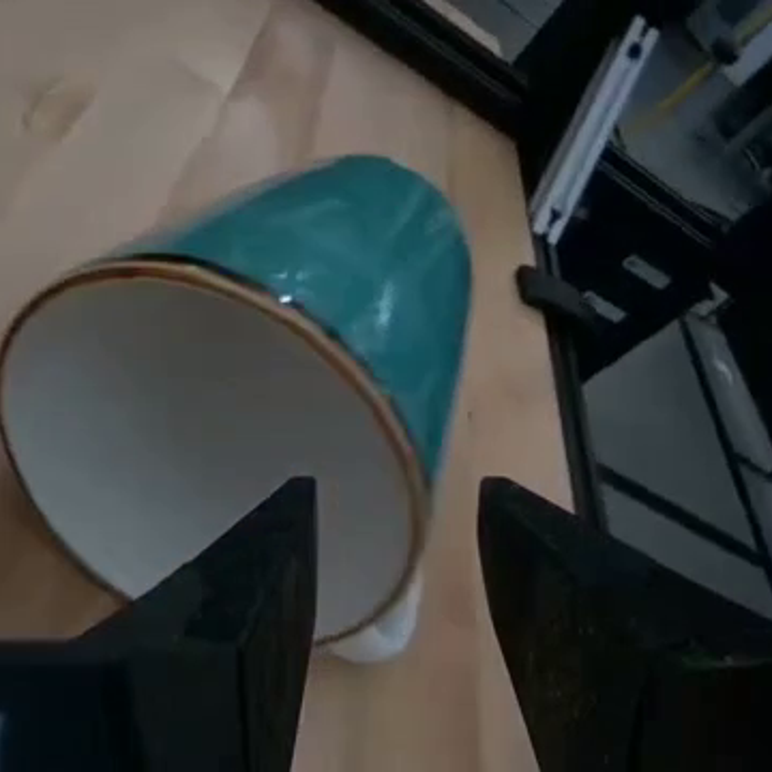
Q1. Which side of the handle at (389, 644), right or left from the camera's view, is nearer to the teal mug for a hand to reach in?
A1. left

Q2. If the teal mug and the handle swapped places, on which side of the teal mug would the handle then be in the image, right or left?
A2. left

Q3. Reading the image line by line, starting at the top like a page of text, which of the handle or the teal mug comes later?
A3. the handle

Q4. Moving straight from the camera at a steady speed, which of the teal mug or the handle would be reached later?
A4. the handle

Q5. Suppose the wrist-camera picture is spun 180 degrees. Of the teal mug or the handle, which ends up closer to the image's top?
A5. the handle

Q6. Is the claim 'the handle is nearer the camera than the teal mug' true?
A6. no

